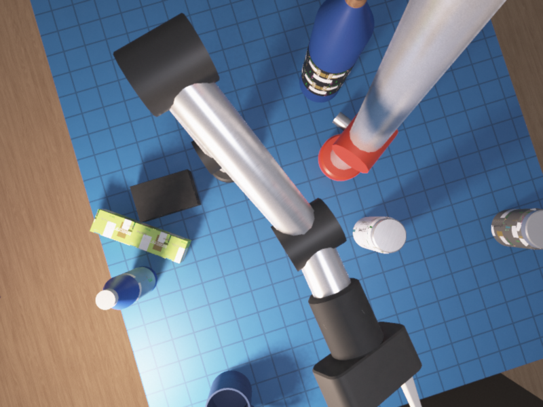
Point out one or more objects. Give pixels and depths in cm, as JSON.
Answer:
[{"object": "box", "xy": [165, 195], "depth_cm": 70.9}, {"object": "jar", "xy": [380, 234], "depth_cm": 62.1}, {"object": "bottle", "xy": [127, 288], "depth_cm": 59.9}]

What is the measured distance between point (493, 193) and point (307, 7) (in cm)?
56.1

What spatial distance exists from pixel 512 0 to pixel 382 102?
1.69 m

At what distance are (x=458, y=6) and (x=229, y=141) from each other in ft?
0.66

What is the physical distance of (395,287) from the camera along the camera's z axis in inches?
29.49

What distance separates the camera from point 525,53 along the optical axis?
1.54 meters

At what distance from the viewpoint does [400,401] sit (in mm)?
740

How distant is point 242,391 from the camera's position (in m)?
0.67

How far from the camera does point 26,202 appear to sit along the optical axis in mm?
1467

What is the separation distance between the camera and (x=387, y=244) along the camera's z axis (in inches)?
24.44

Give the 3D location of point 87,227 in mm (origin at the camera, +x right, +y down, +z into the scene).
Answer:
(-752, 99, 1469)

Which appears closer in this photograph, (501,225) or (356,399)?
(356,399)

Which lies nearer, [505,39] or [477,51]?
[477,51]

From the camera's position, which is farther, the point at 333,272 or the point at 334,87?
the point at 334,87

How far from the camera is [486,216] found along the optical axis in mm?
760

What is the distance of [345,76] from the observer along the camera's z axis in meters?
0.64

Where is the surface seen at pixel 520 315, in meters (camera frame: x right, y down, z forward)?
(0.524, 0.236, 0.753)

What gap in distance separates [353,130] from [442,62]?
0.23 metres
